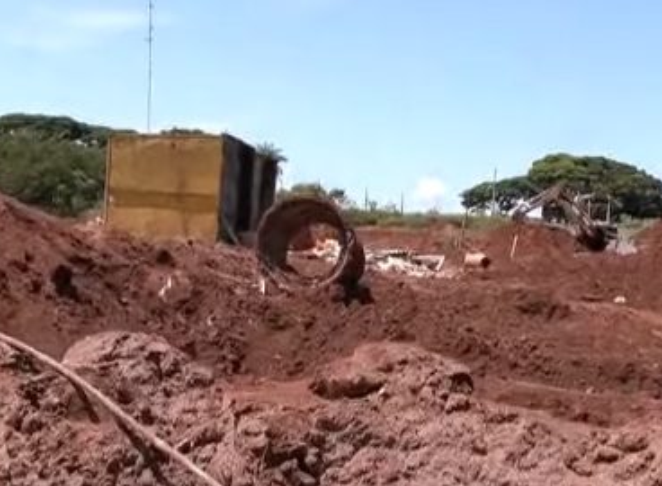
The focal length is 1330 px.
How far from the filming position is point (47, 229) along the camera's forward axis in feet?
40.3

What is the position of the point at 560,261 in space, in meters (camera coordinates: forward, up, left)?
(23.86, -0.34, -4.12)

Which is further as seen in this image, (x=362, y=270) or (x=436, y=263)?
(x=436, y=263)

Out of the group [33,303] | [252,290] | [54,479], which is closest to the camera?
[54,479]

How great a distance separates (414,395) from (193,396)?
1500 millimetres

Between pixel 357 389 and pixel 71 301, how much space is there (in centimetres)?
311

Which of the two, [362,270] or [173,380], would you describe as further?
[362,270]

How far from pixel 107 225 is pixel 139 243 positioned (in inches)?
171

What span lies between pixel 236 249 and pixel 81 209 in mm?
16506

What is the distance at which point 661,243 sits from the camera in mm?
25567

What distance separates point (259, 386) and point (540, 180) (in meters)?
57.8

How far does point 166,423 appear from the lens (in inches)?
288

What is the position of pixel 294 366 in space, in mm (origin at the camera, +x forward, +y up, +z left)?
(10451, -966, 289)

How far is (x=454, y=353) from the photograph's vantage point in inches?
444

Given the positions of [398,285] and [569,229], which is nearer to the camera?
[398,285]

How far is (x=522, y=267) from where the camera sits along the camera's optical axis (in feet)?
78.4

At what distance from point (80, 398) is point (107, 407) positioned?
0.26m

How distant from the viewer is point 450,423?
8.09 meters

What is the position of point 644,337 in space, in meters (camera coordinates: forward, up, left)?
(14.31, -1.02, -3.39)

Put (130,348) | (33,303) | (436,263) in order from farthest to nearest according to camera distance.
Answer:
(436,263) > (33,303) > (130,348)

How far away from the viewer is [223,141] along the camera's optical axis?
1827 cm

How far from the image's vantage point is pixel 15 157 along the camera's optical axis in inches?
1418

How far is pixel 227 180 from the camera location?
18685mm
